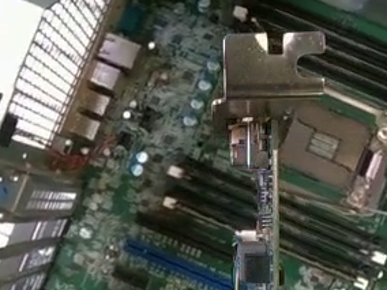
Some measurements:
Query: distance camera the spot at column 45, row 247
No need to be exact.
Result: 35 cm
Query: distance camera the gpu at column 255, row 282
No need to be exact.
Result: 14 cm
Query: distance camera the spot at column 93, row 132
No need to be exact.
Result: 37 cm
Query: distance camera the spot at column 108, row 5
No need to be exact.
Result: 35 cm
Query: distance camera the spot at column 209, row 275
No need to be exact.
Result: 36 cm
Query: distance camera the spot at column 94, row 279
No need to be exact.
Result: 37 cm
